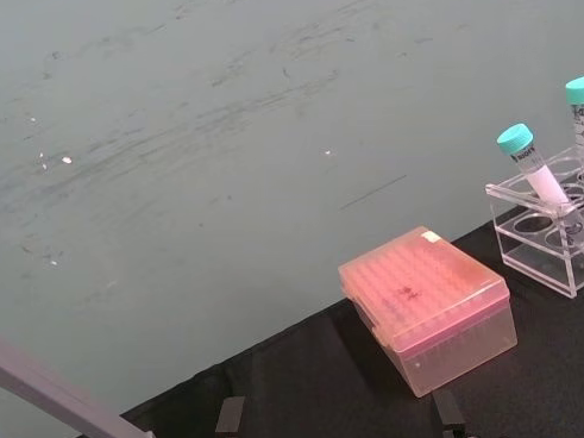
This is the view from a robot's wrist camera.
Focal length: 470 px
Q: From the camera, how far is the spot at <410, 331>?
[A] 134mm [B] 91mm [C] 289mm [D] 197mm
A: C
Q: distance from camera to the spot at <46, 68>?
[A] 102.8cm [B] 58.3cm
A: B
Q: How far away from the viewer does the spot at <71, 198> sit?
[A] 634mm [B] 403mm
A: A
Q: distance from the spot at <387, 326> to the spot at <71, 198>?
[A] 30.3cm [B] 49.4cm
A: B
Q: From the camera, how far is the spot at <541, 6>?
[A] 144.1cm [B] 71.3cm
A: B
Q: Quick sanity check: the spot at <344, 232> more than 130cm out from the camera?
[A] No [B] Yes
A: A
